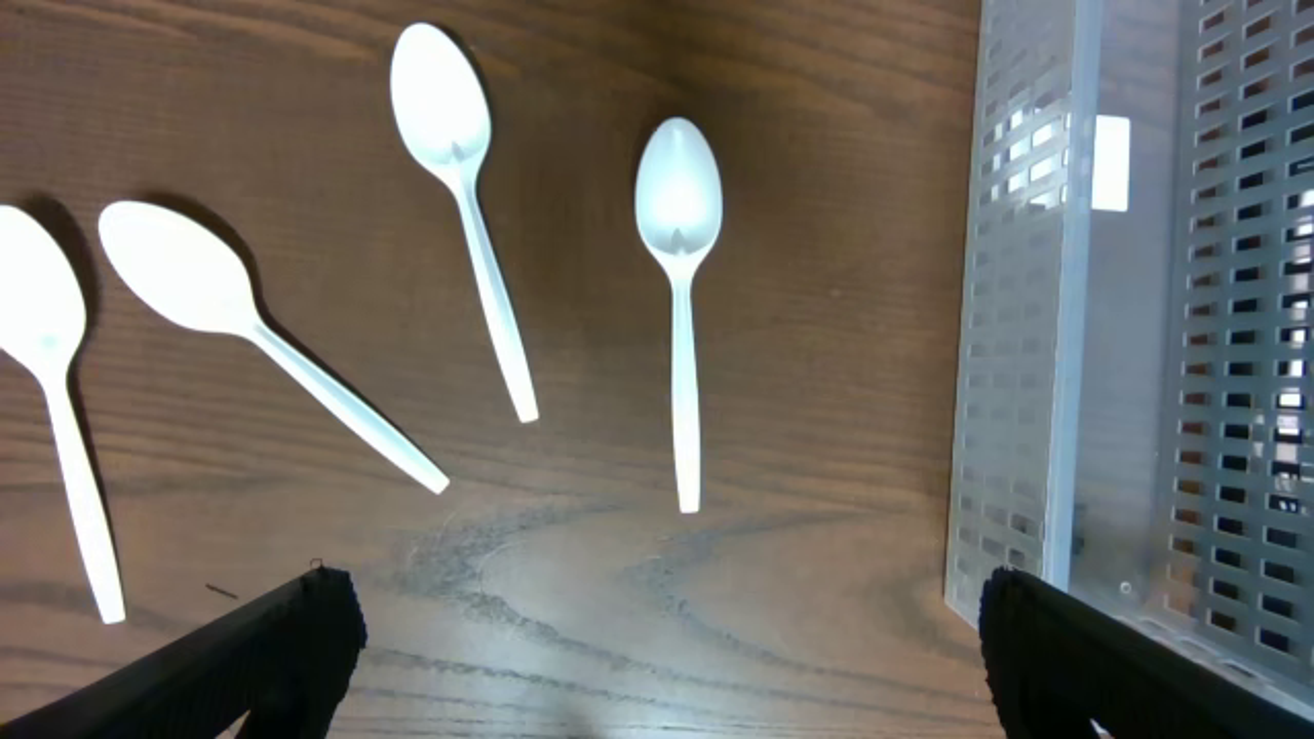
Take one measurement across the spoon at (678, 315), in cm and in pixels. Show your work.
Actual size ≈ 16.4 cm
Endpoints: (678, 118), (678, 495)
Size in pixels = 495 − 118 = 377 px
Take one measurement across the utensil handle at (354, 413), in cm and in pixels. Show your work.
Actual size ≈ 10.2 cm
Endpoints: (254, 330), (444, 487)
Size in pixels = √((444 − 254)² + (487 − 330)²) = 246 px
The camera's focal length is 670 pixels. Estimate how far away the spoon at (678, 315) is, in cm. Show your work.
Distance = focal length × actual size / size in pixels = 670 × 16.4 / 377 = 29.1 cm
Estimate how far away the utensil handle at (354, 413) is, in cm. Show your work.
Distance = focal length × actual size / size in pixels = 670 × 10.2 / 246 = 27.8 cm
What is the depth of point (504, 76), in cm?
29.0
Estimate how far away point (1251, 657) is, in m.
0.281
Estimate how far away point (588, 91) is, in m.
0.294
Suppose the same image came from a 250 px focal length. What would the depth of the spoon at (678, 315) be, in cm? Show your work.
Distance = focal length × actual size / size in pixels = 250 × 16.4 / 377 = 10.9 cm
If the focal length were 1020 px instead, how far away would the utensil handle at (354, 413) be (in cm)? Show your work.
Distance = focal length × actual size / size in pixels = 1020 × 10.2 / 246 = 42.3 cm
